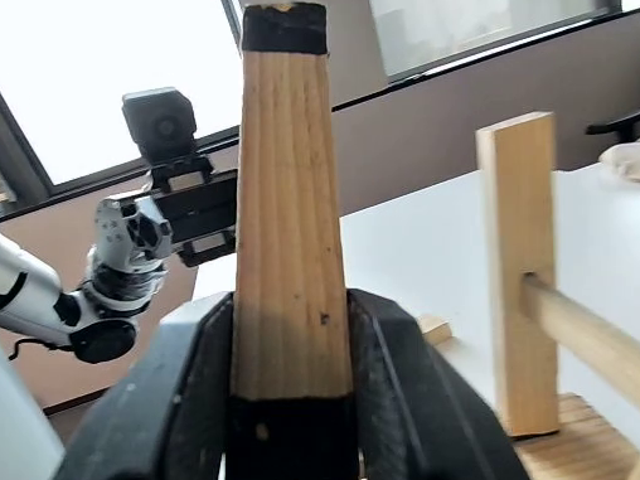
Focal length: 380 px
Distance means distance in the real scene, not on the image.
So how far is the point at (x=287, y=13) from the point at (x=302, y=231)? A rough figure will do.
Close to 7cm.

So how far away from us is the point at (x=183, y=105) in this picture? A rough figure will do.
About 29cm from the camera.

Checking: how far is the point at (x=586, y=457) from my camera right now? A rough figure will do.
About 23cm.

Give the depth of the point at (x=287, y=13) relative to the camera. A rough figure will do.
It's about 13cm away.

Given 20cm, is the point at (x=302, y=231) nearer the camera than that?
Yes

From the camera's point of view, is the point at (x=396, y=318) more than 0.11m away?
No

